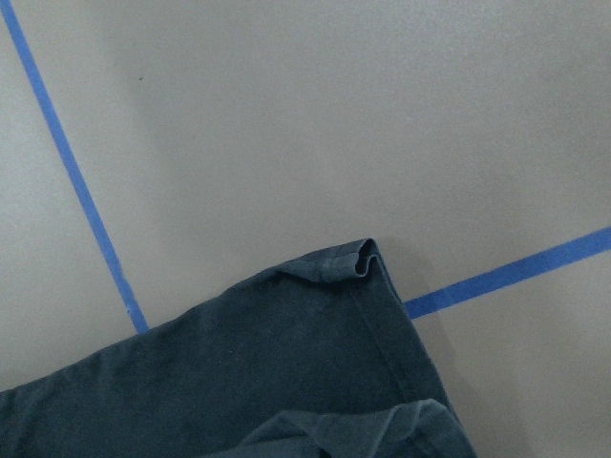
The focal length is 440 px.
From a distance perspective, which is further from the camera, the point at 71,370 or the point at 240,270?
the point at 71,370

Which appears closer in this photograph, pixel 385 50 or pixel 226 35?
pixel 385 50

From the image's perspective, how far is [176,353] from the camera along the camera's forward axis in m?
0.265

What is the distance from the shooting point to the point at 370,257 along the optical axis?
220 mm

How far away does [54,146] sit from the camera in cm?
29.2

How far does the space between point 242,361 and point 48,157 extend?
0.189 metres

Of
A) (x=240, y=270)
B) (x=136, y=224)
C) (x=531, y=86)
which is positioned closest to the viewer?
(x=531, y=86)

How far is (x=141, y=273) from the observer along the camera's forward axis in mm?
279

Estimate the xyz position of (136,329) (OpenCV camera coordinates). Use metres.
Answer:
(-0.110, 0.066, 0.284)

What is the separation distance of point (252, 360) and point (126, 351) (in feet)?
0.274

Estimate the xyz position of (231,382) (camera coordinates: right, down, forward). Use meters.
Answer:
(-0.043, 0.089, 0.255)

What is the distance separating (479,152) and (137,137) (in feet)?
0.646

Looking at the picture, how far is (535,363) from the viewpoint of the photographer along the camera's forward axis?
0.212 m

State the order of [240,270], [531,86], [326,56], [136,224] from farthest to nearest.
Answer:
1. [136,224]
2. [240,270]
3. [326,56]
4. [531,86]

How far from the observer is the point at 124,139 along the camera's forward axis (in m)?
0.274

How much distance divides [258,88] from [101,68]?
108 millimetres

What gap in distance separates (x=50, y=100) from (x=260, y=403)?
23.6cm

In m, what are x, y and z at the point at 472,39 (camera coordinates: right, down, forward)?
(0.078, -0.089, 0.209)

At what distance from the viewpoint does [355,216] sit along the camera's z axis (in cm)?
23.3

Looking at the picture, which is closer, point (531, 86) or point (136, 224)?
point (531, 86)

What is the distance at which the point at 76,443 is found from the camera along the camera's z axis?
0.946 ft

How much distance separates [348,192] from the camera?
23.3cm

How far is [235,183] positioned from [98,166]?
0.098 metres
